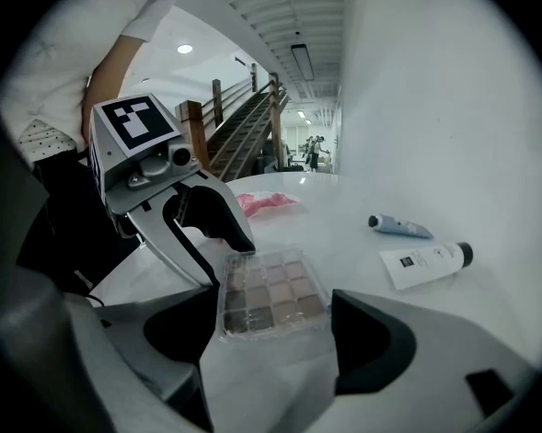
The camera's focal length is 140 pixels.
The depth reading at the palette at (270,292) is 11 cm.
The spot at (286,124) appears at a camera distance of 334 cm.
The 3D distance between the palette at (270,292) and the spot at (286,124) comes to 415 cm.
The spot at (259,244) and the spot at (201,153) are 105 cm apart.
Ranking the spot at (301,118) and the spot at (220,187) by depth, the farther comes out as the spot at (301,118).
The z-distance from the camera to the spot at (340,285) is 11 cm.
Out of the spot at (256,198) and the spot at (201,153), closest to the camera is the spot at (256,198).
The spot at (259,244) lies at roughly 17 cm from the camera.
